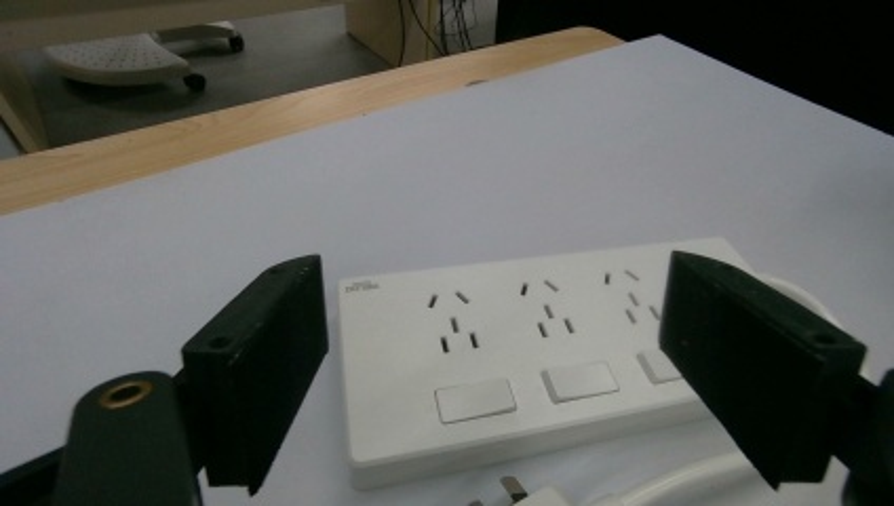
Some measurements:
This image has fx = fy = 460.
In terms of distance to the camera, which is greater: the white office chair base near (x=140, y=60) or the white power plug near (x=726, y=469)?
the white office chair base
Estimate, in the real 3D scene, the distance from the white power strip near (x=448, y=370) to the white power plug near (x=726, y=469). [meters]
approx. 0.107 m
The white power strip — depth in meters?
approx. 0.183 m
